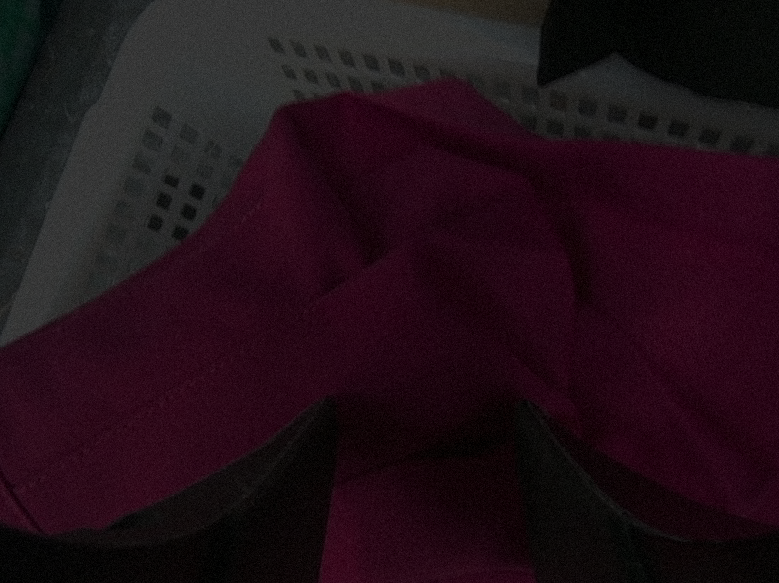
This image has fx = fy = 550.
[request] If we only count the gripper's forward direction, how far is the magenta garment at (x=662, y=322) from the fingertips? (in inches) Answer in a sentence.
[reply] Moving straight along its axis, the tool tip reaches the level of the magenta garment at (x=662, y=322) after 1 inch.
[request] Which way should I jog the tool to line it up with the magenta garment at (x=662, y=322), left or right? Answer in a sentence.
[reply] The side of the gripper that the magenta garment at (x=662, y=322) is on is the right.
